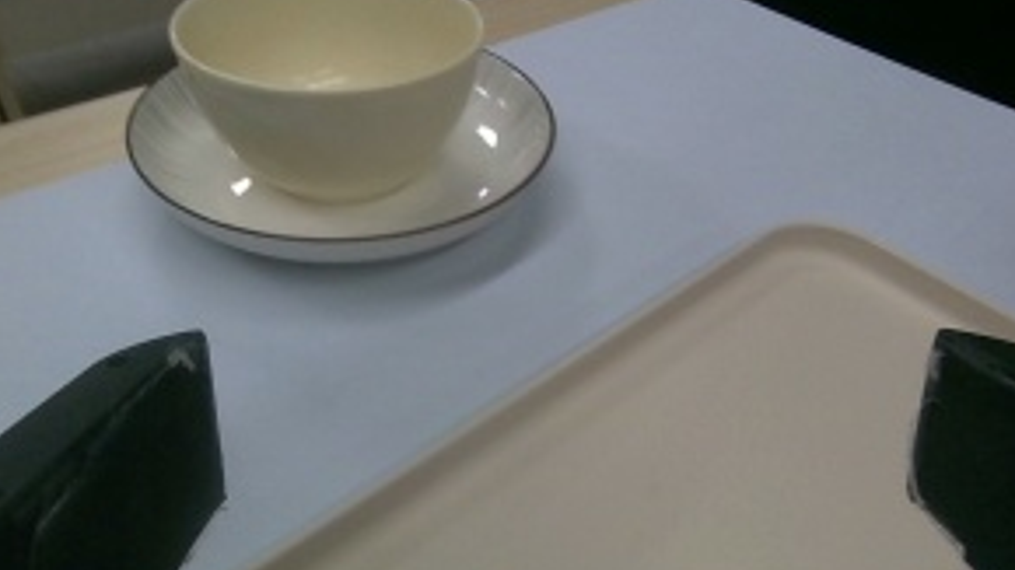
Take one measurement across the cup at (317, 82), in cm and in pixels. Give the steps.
True size ~ 10.3 cm
Edges: (187, 82), (470, 82)
Apparent size = 470 - 187 = 283 px
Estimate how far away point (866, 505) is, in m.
0.24
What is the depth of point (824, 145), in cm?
39.6
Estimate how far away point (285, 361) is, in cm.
26.7
